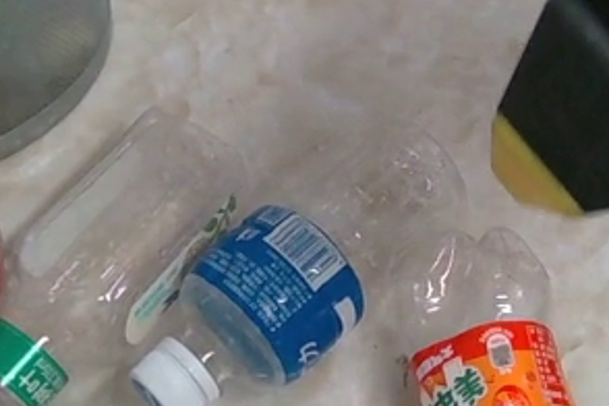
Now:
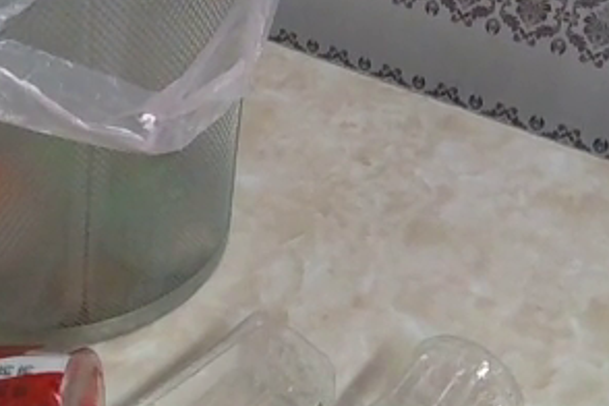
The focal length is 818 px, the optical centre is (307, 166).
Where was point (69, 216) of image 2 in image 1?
out of view
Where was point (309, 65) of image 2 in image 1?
out of view
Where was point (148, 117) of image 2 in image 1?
out of view
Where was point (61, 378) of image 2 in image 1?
out of view
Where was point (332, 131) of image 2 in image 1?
out of view
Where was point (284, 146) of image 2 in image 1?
out of view
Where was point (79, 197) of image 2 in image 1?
out of view
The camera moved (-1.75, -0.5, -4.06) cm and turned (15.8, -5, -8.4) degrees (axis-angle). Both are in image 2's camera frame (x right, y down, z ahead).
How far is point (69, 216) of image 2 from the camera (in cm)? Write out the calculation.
In image 1: out of view, so can't triangulate
Depth ≈ 39.5 cm
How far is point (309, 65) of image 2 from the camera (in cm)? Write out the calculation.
In image 1: out of view, so can't triangulate
Depth ≈ 73.6 cm
